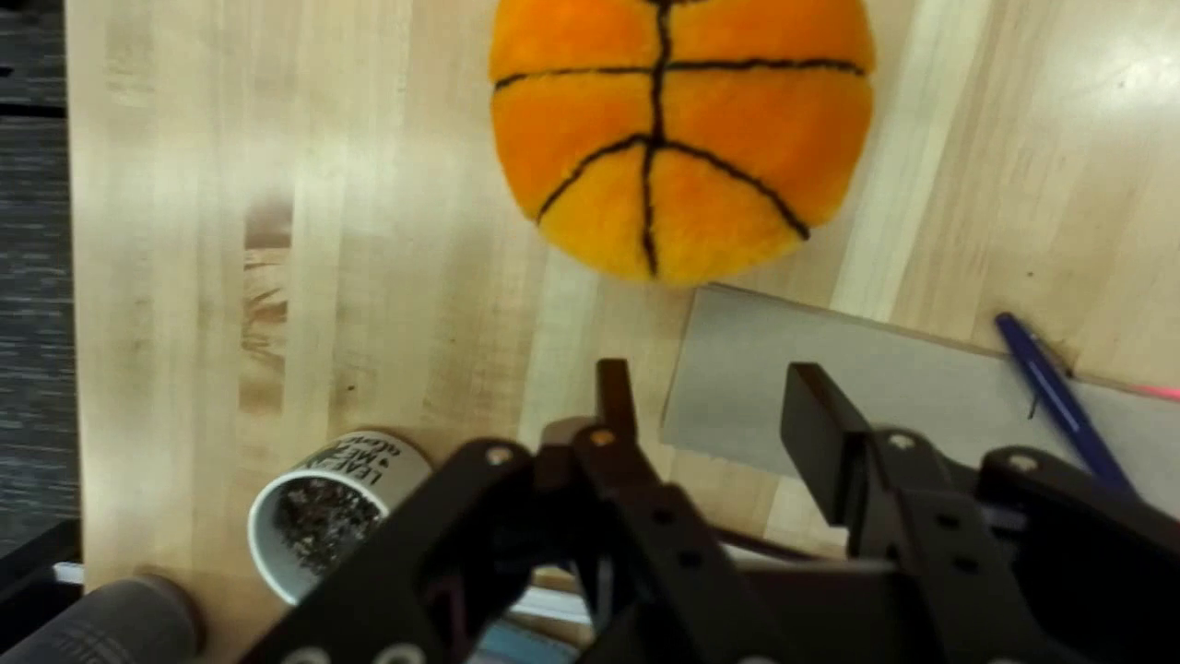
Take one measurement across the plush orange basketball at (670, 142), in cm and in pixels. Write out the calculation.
True size ≈ 12.1 cm
Edges: (497, 142), (862, 142)
Size in the image = 862 - 497 = 365 px
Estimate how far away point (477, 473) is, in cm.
11.1
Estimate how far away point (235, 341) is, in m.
0.364
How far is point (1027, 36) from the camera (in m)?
0.263
